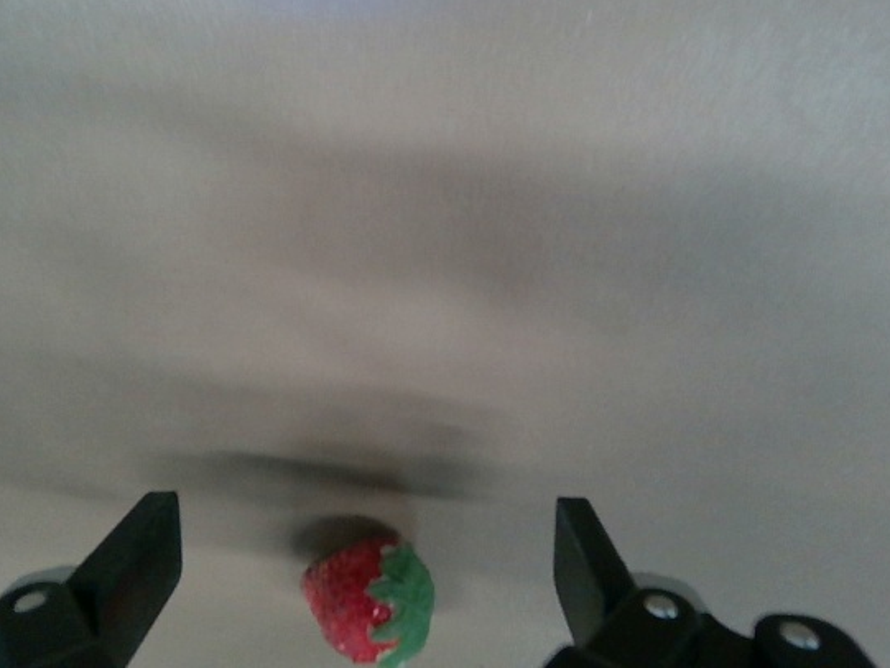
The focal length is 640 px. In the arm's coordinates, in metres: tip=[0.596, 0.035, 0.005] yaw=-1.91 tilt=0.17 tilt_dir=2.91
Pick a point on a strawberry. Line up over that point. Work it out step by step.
Strawberry: pixel (369, 593)
Where the gripper would land: (374, 489)
Gap right in the image ≈ -0.001 m
Gap up in the image ≈ -0.013 m
Image right, in the arm's axes = (cos(yaw), sin(yaw)) = (cos(-1.91), sin(-1.91)) = (-0.333, -0.943)
Image up, in the arm's axes = (-sin(yaw), cos(yaw)) = (0.943, -0.333)
Move = gap right × image right + gap up × image up = -0.001 × (-0.333, -0.943) + (-0.013) × (0.943, -0.333) = (-0.012, 0.005) m
Goal = tip + move = (0.596, 0.035) + (-0.012, 0.005) = (0.584, 0.040) m
Distance to move = √((-0.012)² + 0.005²) = 0.013 m
Lined up before moving (within 0.02 m)? 0.013 < 0.02, so yes
